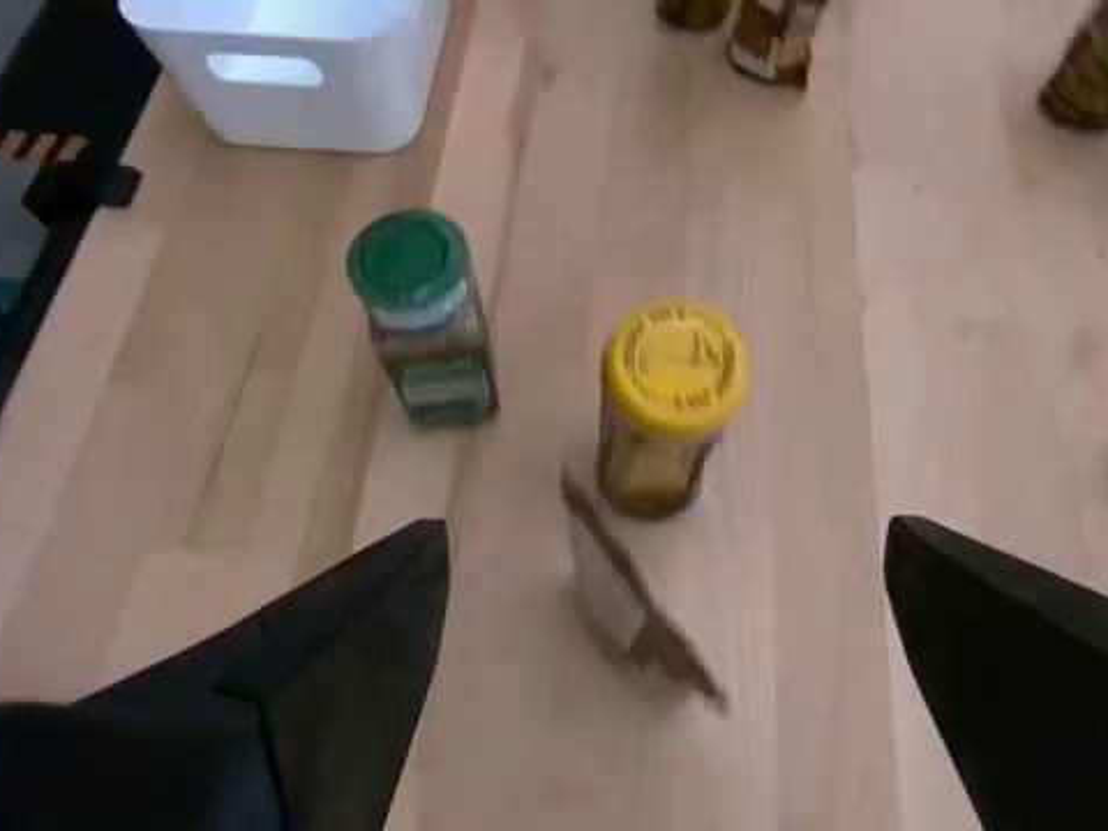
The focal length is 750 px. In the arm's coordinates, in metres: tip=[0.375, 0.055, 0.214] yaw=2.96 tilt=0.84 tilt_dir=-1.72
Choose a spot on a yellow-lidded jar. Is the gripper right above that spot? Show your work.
Yellow-lidded jar: at (677, 349)
Going straight down, the gripper lands at: (638, 715)
Gap right in the image ≈ 0.013 m
Gap up in the image ≈ 0.103 m
Image right, in the arm's axes = (cos(yaw), sin(yaw)) = (cos(2.96), sin(2.96)) = (-0.984, 0.181)
Image up, in the arm's axes = (-sin(yaw), cos(yaw)) = (-0.181, -0.984)
Move = gap right · image right + gap up · image up = 0.013 · (-0.984, 0.181) + 0.103 · (-0.181, -0.984) = (-0.031, -0.099) m
Goal = tip + move = (0.375, 0.055) + (-0.031, -0.099) = (0.344, -0.044) m
Length of the move = √((-0.031)² + (-0.099)²) = 0.104 m
Lined up (within 0.02 m)? 0.104 ≥ 0.02, so no
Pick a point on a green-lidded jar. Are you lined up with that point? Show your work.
Green-lidded jar: at (412, 273)
Going straight down, the gripper lands at: (638, 715)
Gap right in the image ≈ -0.079 m
Gap up in the image ≈ 0.132 m
Image right, in the arm's axes = (cos(yaw), sin(yaw)) = (cos(2.96), sin(2.96)) = (-0.984, 0.181)
Image up, in the arm's axes = (-sin(yaw), cos(yaw)) = (-0.181, -0.984)
Move = gap right · image right + gap up · image up = -0.079 · (-0.984, 0.181) + 0.132 · (-0.181, -0.984) = (0.054, -0.144) m
Goal = tip + move = (0.375, 0.055) + (0.054, -0.144) = (0.429, -0.089) m
Length of the move = √(0.054² + (-0.144)²) = 0.154 m
Lined up (within 0.02 m)? 0.154 ≥ 0.02, so no
